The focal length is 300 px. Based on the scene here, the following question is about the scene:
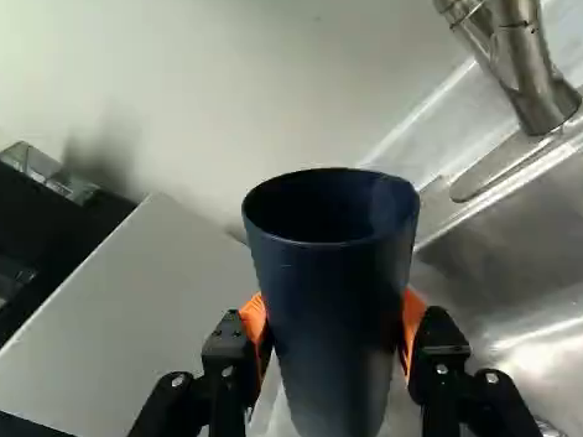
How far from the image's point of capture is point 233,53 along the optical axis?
447 millimetres

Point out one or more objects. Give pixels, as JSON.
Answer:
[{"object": "cup", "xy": [337, 318]}]

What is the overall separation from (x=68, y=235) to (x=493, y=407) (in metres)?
0.53

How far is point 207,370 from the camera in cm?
12.1

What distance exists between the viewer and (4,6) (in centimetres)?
49.1

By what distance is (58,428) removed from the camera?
12.44 inches

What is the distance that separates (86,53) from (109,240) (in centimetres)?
28.6

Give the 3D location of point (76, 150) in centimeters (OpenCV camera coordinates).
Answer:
(-40.4, -12.6, 63.1)

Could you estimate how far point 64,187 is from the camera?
527 mm

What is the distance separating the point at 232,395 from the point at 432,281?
0.35m

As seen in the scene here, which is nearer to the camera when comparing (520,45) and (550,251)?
(520,45)

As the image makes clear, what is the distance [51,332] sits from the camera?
0.36m

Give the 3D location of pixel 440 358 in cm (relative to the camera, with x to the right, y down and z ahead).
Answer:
(6.2, 5.9, 11.3)

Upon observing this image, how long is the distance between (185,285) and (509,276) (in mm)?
466

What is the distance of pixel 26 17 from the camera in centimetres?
49.4

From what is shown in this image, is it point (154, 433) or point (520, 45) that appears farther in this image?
point (520, 45)

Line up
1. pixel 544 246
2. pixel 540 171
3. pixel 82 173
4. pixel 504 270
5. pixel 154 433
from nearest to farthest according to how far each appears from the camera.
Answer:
1. pixel 154 433
2. pixel 540 171
3. pixel 544 246
4. pixel 504 270
5. pixel 82 173

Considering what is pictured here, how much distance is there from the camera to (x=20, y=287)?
1.305 feet
